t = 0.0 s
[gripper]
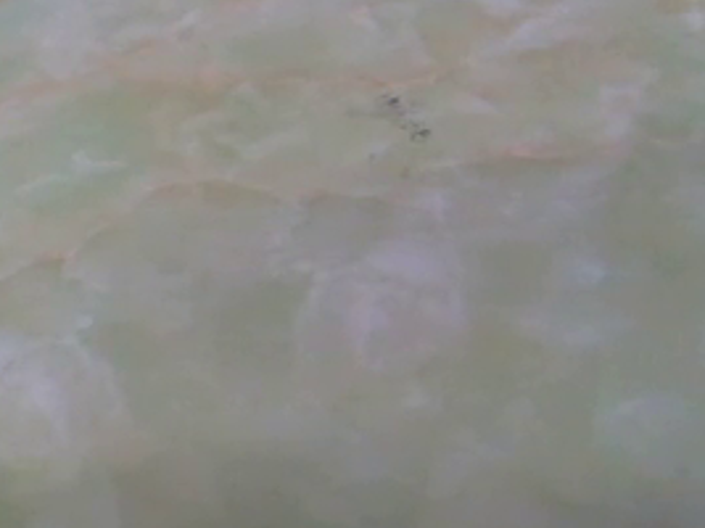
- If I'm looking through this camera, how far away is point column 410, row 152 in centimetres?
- 23.3 cm
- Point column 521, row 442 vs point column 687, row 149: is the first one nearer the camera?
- yes
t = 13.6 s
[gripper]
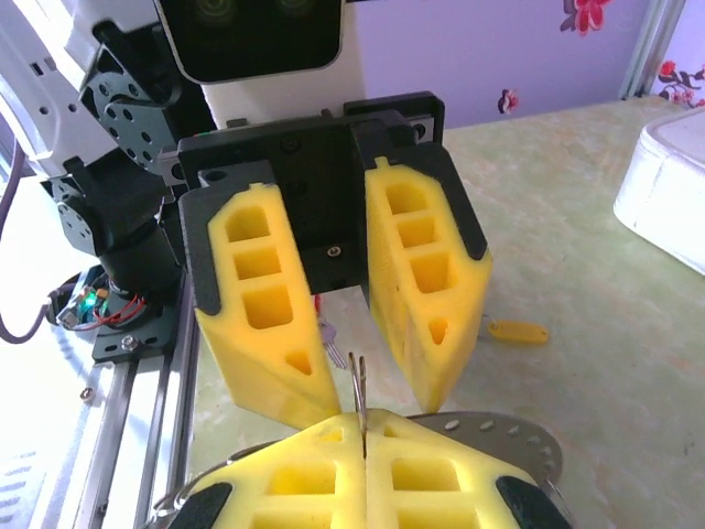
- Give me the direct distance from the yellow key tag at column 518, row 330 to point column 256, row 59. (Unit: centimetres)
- 31.4 cm
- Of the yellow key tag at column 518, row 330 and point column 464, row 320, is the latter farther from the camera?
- no
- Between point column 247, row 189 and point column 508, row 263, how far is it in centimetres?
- 35.7 cm
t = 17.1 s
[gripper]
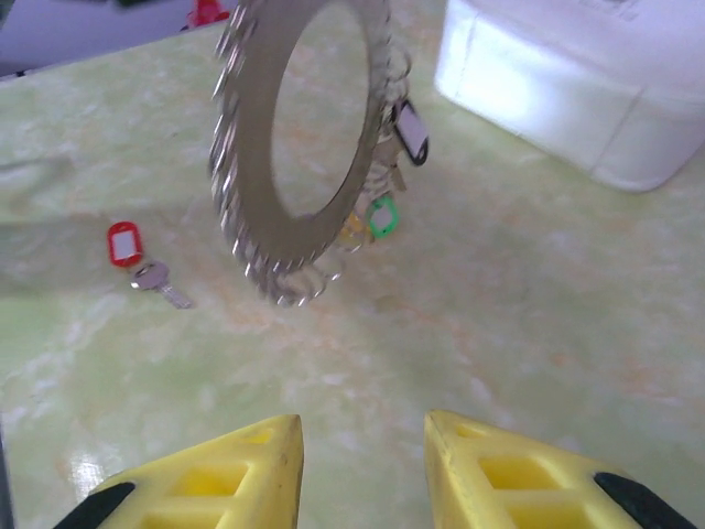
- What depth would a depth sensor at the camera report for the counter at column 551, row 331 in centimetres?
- 29.5 cm
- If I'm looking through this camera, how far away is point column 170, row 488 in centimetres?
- 6.4 cm
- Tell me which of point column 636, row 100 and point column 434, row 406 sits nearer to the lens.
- point column 434, row 406
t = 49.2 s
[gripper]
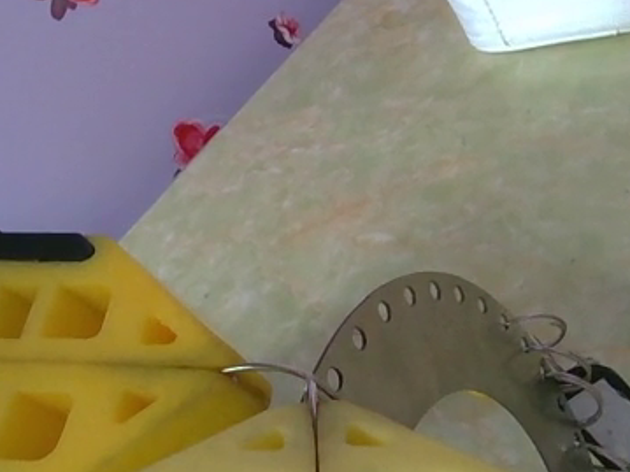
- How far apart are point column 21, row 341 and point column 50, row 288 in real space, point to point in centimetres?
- 1.0 cm
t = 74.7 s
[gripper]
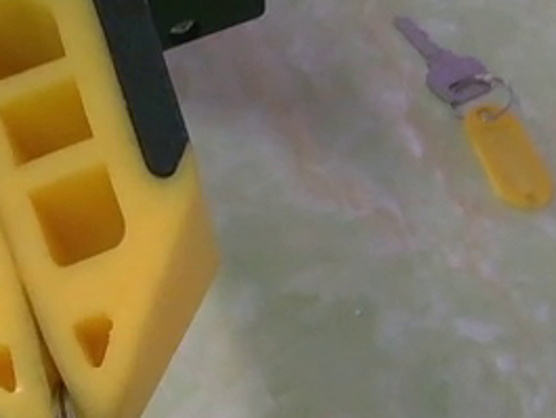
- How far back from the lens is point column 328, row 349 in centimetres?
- 28.3 cm
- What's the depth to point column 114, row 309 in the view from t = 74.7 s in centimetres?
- 9.7 cm
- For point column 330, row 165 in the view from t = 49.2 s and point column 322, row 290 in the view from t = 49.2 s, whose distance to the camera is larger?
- point column 330, row 165 in the view from t = 49.2 s
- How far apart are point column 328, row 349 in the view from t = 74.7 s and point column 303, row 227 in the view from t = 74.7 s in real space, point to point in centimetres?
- 5.0 cm
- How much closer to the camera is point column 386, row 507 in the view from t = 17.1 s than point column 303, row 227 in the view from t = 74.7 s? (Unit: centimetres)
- 8.0 cm
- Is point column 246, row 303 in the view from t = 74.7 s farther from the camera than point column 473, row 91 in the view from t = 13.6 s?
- no
